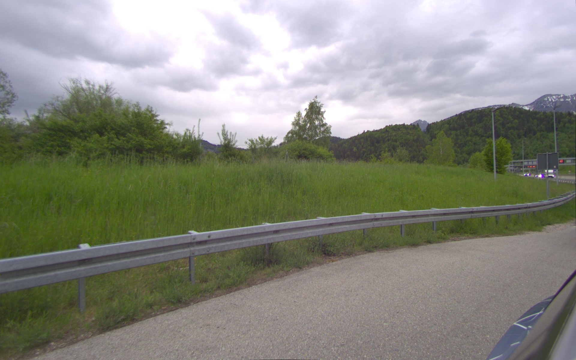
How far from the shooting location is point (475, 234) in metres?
8.10

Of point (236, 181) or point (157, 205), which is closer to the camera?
point (157, 205)

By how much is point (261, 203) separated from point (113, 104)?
32.5 ft

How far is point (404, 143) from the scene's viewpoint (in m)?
41.3

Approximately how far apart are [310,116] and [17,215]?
40142 mm

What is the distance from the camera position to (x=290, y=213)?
331 inches

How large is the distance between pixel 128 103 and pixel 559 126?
50.1 m

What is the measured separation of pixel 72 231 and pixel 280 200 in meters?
5.17

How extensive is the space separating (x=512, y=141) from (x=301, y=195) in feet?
167

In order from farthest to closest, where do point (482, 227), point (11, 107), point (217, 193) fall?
point (11, 107) > point (482, 227) > point (217, 193)

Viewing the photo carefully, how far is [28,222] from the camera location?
524 centimetres

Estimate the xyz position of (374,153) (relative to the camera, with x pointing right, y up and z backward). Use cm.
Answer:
(1265, 314, -4186)

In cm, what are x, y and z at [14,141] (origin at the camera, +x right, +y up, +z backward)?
(-1053, 133, -1162)

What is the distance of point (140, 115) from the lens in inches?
486

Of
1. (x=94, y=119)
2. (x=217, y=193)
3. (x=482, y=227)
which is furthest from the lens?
(x=94, y=119)

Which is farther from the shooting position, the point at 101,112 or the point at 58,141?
the point at 101,112

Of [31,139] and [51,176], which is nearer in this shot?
[51,176]

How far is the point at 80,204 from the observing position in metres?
6.24

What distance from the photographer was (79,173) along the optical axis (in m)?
7.27

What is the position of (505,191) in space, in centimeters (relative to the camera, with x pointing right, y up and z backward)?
(1202, -77, -1614)

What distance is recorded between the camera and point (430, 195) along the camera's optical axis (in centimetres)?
1255

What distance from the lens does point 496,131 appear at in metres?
24.2

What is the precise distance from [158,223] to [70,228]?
1503mm
